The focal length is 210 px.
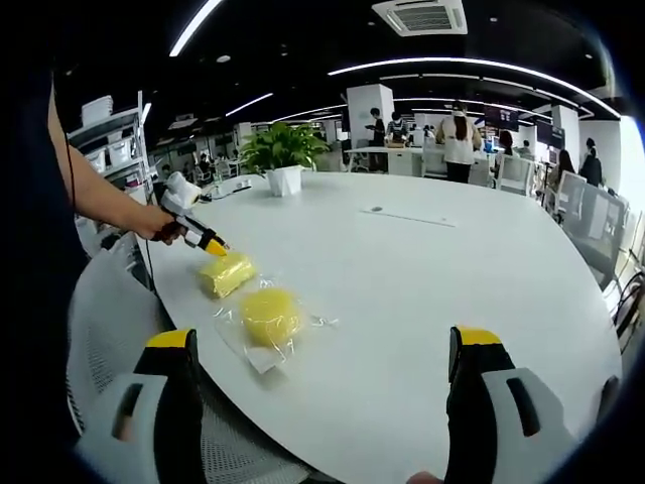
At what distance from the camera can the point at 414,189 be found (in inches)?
32.39

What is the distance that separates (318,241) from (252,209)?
0.426 metres

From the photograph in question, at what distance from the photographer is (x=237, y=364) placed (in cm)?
21.6

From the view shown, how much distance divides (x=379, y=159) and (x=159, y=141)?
6006 mm

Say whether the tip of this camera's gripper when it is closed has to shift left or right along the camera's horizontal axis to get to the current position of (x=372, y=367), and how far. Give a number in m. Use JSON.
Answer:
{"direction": "right", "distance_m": 0.043}

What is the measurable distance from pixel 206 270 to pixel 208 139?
6.622 metres

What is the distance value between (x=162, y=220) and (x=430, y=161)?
3.446 m

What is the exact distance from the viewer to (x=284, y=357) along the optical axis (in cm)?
22.6

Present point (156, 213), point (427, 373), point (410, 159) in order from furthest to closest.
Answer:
point (410, 159) → point (156, 213) → point (427, 373)

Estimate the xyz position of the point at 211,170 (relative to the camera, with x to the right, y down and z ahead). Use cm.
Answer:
(-315.7, -187.3, 512.8)

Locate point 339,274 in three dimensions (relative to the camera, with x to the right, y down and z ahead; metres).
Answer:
(0.026, 0.065, 0.370)

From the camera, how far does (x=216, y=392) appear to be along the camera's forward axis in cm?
17.6

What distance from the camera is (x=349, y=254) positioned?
0.428 m

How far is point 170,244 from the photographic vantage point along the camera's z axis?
396mm

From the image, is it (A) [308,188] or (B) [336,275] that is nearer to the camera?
(B) [336,275]

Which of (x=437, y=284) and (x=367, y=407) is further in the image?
(x=437, y=284)

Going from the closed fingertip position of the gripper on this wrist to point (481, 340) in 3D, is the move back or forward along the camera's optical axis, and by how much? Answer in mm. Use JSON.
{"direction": "back", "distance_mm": 54}

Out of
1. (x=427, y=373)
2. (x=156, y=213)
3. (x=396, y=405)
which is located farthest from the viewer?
(x=156, y=213)

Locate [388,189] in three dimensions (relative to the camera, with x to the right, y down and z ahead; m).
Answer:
(0.269, -0.205, 0.847)

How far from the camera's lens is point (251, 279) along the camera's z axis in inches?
15.02

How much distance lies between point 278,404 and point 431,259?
1.160 ft

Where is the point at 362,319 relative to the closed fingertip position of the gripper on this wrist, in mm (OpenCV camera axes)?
(41, 56, 145)

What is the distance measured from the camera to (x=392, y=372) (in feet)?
0.629

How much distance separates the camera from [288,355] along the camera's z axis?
9.04 inches

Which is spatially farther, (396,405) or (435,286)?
(435,286)

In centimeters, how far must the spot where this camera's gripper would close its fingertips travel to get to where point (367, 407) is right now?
12.2

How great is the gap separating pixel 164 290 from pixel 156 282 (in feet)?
0.205
